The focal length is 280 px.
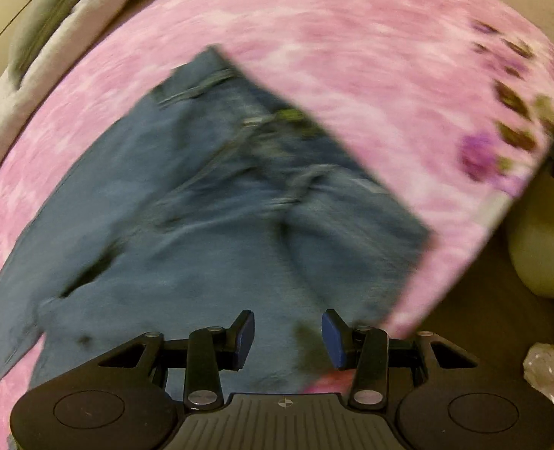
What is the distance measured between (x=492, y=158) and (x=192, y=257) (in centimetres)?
34.0

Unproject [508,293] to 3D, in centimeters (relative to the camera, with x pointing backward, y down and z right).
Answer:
(-63.8, 19.1, 71.1)

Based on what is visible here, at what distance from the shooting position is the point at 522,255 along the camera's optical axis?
0.542m

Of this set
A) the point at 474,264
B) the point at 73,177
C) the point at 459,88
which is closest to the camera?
the point at 459,88

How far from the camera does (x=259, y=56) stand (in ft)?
1.174

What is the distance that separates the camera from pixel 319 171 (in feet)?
0.882

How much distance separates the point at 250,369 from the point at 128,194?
0.234 metres

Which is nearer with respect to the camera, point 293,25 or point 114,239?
point 114,239

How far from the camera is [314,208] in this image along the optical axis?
25.0 centimetres

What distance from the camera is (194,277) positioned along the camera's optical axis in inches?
10.21

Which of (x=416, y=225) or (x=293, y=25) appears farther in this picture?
(x=293, y=25)

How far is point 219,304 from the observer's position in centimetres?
24.7

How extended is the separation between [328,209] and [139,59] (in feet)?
1.547

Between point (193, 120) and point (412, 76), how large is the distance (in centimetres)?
27.5

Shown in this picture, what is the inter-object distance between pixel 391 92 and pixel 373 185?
0.132m

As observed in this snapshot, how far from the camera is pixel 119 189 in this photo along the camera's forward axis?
30.6cm

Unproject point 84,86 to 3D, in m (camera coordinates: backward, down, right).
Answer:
(-0.452, -0.306, -0.410)

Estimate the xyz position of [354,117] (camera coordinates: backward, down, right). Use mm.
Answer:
(-292, -121, 84)

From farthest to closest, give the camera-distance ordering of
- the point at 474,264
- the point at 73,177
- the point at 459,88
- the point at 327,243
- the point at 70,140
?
the point at 474,264 → the point at 70,140 → the point at 73,177 → the point at 459,88 → the point at 327,243

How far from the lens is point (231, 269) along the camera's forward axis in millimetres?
255

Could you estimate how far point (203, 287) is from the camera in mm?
255

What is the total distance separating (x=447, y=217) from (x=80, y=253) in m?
0.415

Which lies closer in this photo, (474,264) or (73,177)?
(73,177)
